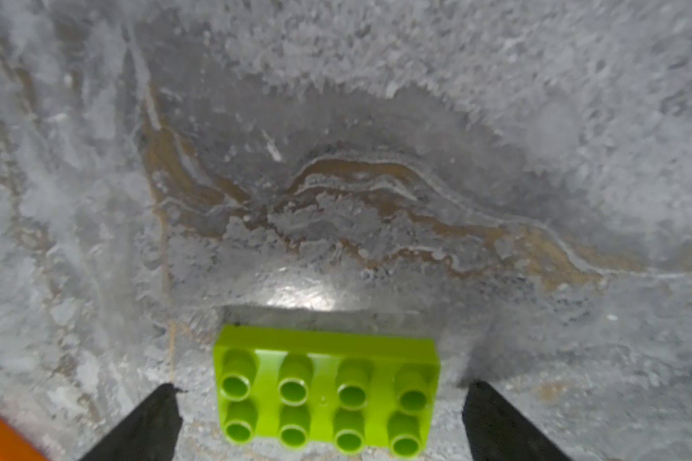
the green square brick at [345, 390] depth from viewpoint (inches): 3.6
TCP aim correction toward the green square brick at [345, 390] (inches): right by 0.2, up by 0.3
